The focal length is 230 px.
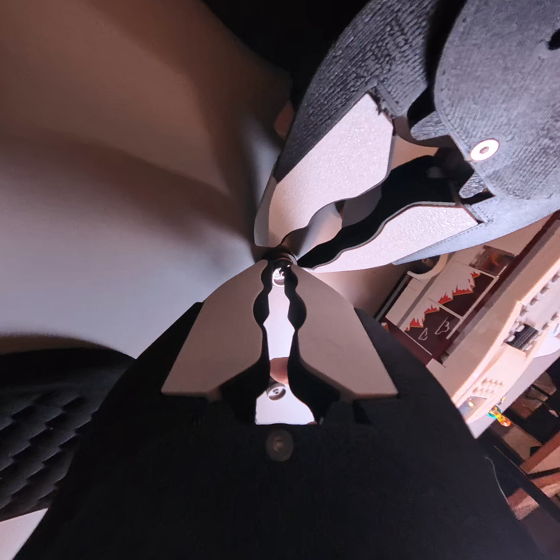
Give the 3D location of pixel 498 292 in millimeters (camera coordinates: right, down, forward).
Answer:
(133, 8, 143)

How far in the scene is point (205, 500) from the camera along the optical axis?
42 millimetres

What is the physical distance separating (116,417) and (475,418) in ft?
0.77

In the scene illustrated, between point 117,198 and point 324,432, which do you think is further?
point 117,198

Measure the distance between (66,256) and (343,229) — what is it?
14.4 cm

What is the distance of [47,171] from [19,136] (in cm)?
1.4

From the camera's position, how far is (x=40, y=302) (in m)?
0.12

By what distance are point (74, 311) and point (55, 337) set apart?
0.02 m

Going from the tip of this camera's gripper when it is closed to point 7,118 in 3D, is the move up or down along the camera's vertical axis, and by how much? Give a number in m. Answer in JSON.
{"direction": "up", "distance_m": 0.055}

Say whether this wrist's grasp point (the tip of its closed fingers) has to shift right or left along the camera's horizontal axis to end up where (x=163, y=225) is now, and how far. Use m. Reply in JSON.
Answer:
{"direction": "left", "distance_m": 0.063}

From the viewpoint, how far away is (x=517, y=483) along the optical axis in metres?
1.03

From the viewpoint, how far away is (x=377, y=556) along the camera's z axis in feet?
0.12

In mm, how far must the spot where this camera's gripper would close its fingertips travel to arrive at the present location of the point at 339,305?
58

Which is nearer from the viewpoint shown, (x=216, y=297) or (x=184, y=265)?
(x=216, y=297)

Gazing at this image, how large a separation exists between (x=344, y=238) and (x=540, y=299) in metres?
0.13

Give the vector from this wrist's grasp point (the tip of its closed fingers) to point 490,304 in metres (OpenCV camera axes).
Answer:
(0.130, 0.024, 0.000)

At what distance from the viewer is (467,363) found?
0.14 metres

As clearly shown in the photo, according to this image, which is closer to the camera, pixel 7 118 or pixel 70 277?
pixel 7 118

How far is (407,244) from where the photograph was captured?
10.9cm

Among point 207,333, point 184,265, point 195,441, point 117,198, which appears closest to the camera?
point 195,441

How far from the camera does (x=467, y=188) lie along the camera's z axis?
82 millimetres

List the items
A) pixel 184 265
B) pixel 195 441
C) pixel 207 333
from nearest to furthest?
pixel 195 441 < pixel 207 333 < pixel 184 265

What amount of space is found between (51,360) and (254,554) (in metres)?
0.16

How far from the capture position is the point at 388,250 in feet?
0.38

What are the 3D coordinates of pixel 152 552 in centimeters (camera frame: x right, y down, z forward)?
(-2.0, 4.3, 3.7)

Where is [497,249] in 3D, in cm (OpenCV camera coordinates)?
(13.9, -2.0, 15.0)

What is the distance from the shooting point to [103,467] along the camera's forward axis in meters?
0.05
